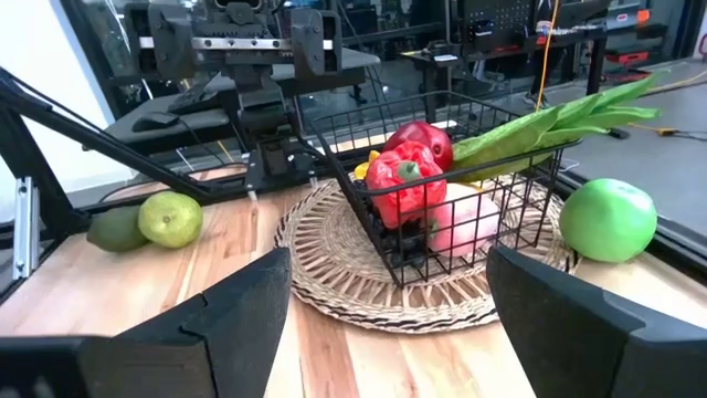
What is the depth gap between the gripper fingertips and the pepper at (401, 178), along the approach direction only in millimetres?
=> About 205 millimetres
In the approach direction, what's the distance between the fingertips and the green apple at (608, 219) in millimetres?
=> About 210 millimetres
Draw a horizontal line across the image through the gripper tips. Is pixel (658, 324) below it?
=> Yes
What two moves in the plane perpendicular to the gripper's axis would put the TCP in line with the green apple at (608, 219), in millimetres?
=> Right 222 millimetres and down 80 millimetres
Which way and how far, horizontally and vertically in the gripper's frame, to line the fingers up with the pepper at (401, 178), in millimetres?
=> Right 25 millimetres and down 38 millimetres
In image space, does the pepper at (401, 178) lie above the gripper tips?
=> Yes
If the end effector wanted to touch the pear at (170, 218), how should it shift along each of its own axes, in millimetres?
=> Left 262 millimetres, down 134 millimetres and forward 334 millimetres
